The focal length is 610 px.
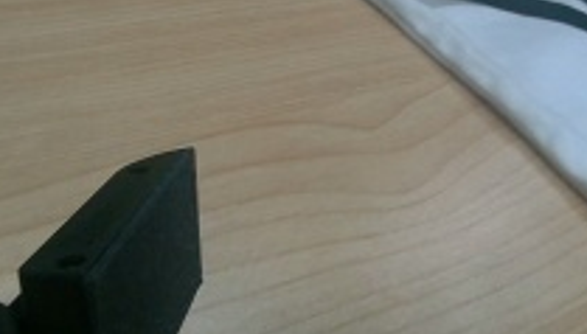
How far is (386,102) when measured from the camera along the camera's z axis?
19.0 centimetres

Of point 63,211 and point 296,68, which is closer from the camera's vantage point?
point 63,211

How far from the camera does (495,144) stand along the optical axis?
0.181 meters

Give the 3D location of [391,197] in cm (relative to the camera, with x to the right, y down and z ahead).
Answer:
(2.7, 0.8, 16.4)

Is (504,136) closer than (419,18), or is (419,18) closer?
(504,136)

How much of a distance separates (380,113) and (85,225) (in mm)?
123

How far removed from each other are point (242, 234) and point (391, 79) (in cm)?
7.8

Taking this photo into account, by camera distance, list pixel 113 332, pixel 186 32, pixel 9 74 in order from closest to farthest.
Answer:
1. pixel 113 332
2. pixel 9 74
3. pixel 186 32

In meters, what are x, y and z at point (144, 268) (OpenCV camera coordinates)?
(-0.019, 0.013, 0.080)

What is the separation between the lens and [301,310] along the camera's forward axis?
0.140 m

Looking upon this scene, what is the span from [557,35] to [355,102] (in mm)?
87

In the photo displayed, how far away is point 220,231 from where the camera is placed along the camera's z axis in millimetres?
153

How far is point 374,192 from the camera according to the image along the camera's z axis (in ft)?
0.542

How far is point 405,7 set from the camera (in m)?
0.218

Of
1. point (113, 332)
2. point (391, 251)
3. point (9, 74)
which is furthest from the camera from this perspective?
point (9, 74)

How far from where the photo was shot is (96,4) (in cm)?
21.1

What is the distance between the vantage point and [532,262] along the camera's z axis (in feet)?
0.503

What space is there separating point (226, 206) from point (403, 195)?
4.7 centimetres

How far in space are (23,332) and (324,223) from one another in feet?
0.315

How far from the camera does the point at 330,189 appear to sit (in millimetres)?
164

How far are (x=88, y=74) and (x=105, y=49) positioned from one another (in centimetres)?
1.3

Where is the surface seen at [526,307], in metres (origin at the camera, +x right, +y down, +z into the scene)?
(0.057, 0.034, 0.145)

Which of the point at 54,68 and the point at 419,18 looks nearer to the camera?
the point at 54,68
